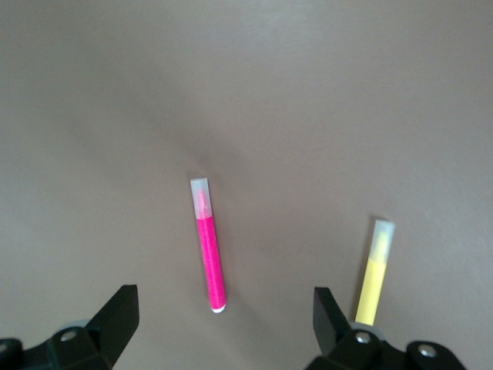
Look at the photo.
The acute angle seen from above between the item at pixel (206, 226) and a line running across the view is 82 deg.
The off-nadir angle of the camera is 15 deg.
